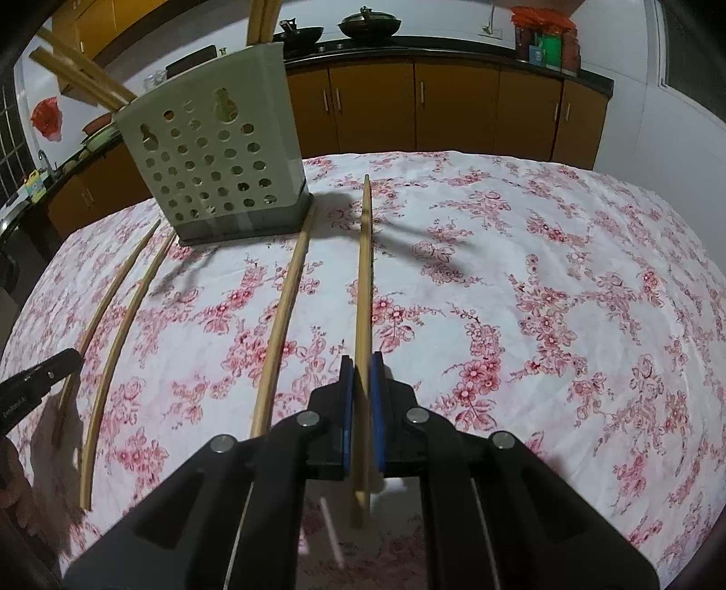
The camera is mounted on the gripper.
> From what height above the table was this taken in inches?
roughly 4.9 inches
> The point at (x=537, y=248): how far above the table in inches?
roughly 0.0 inches
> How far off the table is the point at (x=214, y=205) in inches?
roughly 1.4 inches
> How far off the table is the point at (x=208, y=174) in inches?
roughly 2.5 inches
